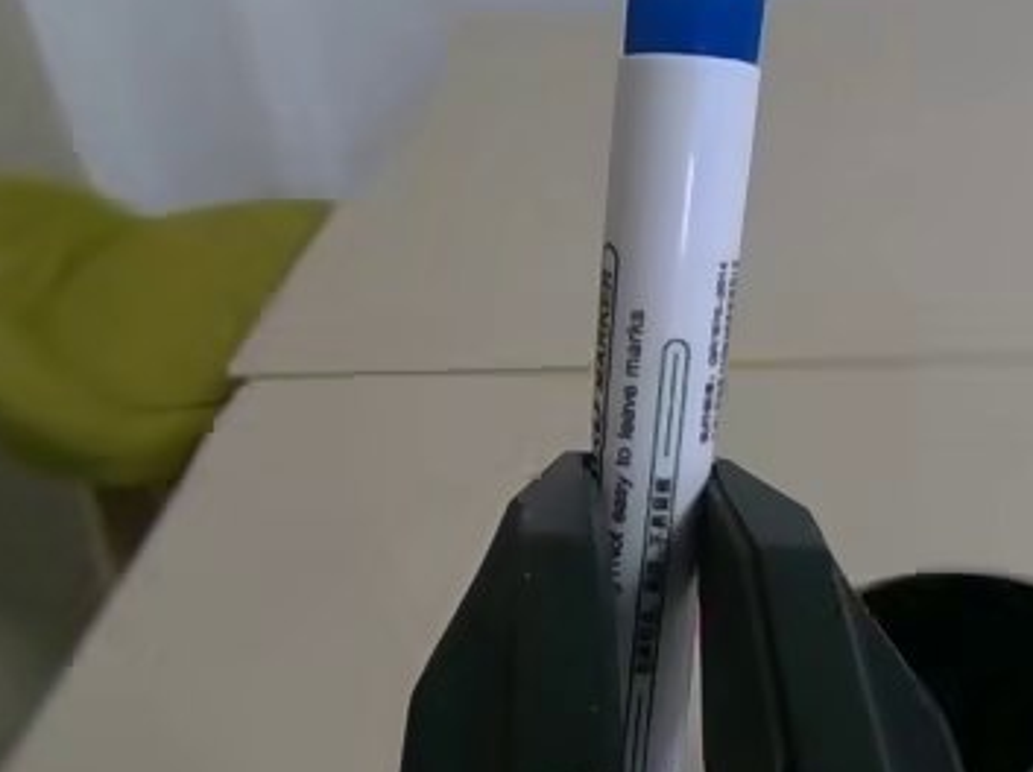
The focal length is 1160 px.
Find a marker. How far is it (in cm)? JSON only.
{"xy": [680, 288], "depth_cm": 11.4}
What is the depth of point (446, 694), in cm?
9.0
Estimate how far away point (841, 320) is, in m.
0.532
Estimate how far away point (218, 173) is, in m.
1.095
